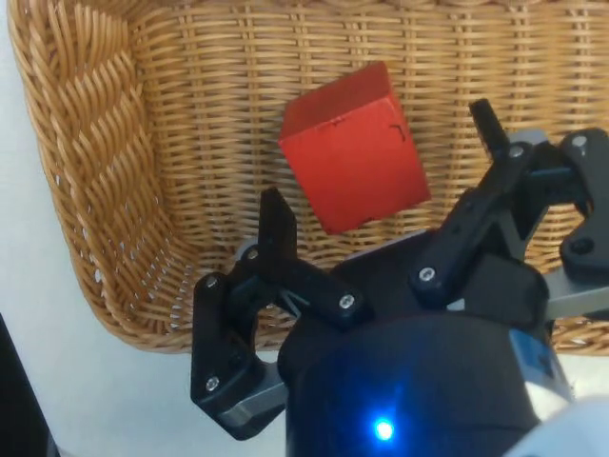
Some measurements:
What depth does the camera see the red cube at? About 23.8 centimeters.
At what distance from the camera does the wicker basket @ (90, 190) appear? About 26.0 centimeters.
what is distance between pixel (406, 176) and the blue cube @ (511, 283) Not in view.
